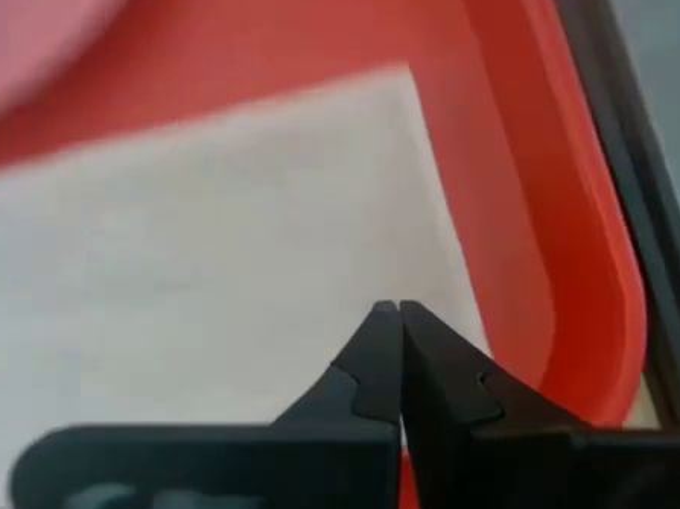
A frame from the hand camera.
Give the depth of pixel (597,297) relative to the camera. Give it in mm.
163 millimeters.
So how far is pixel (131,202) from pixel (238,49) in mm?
67 millimeters.
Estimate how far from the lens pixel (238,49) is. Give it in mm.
178 millimeters.
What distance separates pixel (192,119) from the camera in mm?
175 millimeters.
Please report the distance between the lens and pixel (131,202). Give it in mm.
158 millimeters.
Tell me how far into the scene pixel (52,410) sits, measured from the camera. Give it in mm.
149 millimeters.
